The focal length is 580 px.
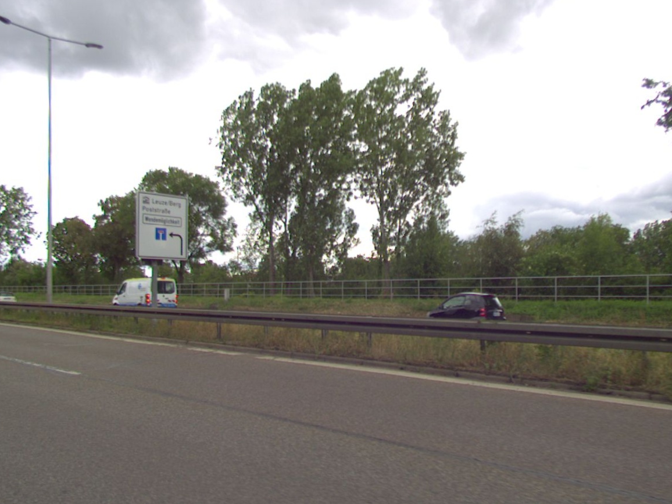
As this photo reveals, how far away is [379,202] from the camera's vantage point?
38.8 m

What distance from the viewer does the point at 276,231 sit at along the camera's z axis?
179 feet

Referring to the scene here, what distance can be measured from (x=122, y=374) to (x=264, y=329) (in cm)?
413

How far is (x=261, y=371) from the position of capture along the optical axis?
1049 cm

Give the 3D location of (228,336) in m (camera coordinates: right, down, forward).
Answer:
(-2.69, 2.09, 14.66)

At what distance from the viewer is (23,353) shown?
14540 millimetres

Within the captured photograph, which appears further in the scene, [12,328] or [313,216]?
[313,216]

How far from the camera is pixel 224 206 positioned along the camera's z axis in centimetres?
6087

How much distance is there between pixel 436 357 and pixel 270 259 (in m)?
48.3

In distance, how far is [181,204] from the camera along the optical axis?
62.9ft

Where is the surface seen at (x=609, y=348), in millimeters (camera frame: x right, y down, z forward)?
(3971, 1358, 8155)

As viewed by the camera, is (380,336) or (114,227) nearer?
(380,336)

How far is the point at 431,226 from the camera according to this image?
42.9m

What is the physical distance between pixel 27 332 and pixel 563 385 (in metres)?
18.7

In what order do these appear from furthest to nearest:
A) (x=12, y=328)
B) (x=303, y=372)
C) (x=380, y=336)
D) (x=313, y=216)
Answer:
1. (x=313, y=216)
2. (x=12, y=328)
3. (x=380, y=336)
4. (x=303, y=372)

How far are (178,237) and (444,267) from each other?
24.4 metres

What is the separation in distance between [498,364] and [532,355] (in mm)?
548

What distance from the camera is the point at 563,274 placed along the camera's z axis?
1205 inches

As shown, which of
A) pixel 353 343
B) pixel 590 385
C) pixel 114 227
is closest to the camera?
pixel 590 385

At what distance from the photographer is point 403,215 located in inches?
1517

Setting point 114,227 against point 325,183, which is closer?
point 325,183

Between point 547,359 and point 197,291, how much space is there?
42250 millimetres

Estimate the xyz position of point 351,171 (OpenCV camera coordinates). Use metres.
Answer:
(1.09, -5.28, 39.53)
